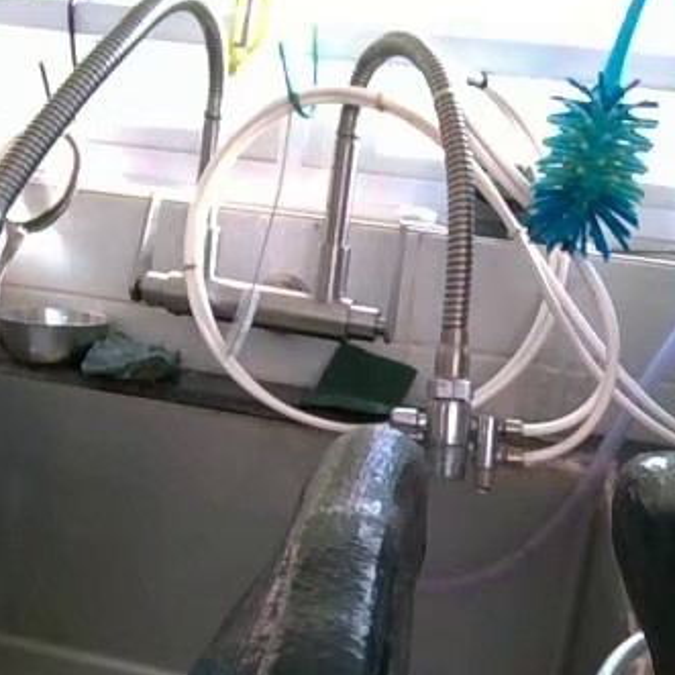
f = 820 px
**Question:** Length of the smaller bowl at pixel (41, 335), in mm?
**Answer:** 74 millimeters

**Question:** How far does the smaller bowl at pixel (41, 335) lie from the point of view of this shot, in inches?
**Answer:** 23.2 inches

